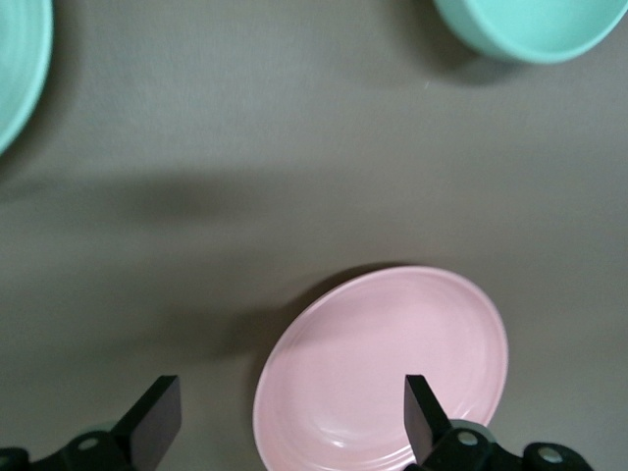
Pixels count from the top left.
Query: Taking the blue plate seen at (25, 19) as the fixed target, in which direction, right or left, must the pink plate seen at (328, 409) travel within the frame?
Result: left
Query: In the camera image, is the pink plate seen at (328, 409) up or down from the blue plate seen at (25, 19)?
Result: down
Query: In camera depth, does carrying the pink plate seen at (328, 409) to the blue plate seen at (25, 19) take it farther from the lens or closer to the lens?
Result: closer
